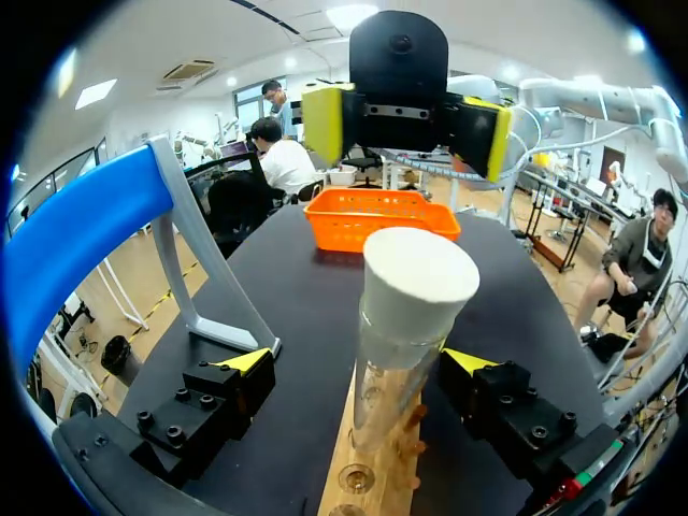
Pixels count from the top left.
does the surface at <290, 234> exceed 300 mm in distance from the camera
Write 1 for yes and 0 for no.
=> 1
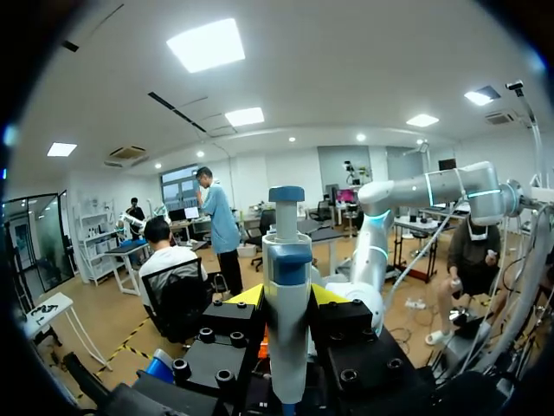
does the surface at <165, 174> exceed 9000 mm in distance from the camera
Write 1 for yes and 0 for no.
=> 0
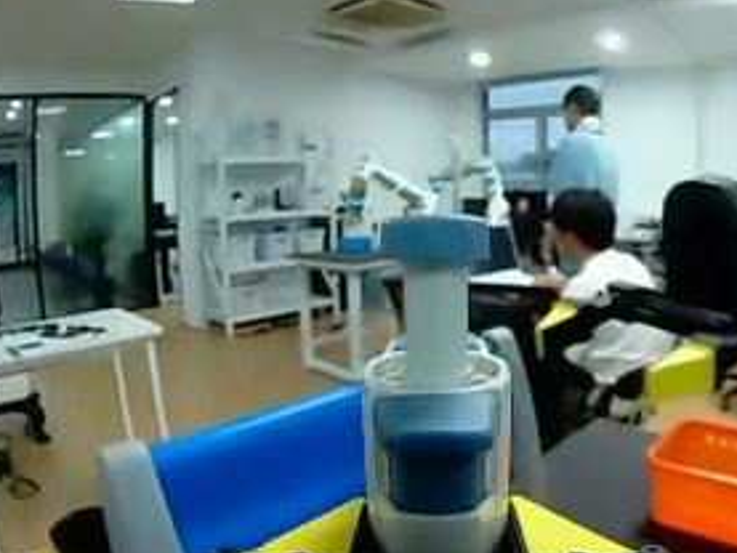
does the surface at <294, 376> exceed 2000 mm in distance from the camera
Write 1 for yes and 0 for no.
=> 1
